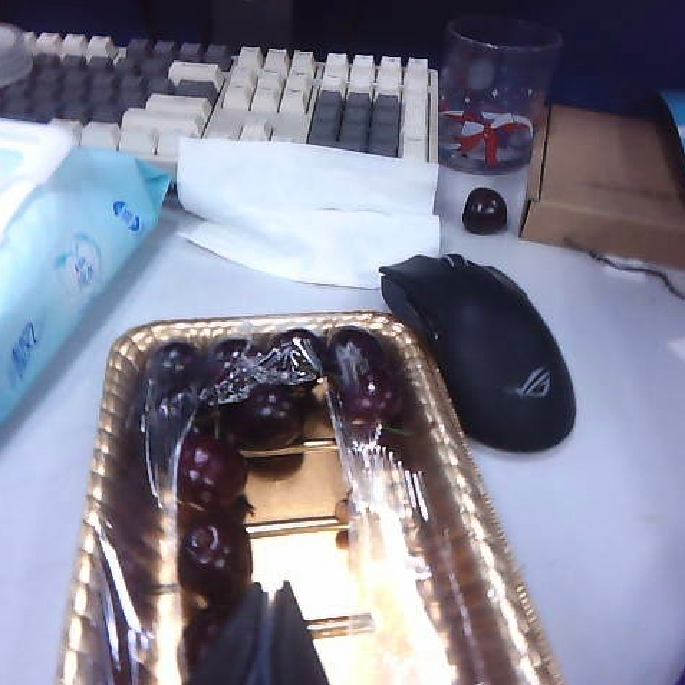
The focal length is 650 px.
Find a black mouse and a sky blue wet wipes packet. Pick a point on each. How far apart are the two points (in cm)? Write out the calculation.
Black mouse: at (488, 353), depth ≈ 28.3 cm
Sky blue wet wipes packet: at (2, 290), depth ≈ 26.6 cm
Difference across the image ≈ 20.4 cm
Depth difference = 28.3 − 26.6 = 1.7 cm
Total distance = √(difference across the image² + depth difference²) = √(20.4² + 1.7²) = 20.5 cm
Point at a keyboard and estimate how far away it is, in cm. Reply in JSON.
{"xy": [296, 98], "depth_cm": 44.0}
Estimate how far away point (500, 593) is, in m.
0.204
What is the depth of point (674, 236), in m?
0.392
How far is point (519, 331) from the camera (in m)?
0.291
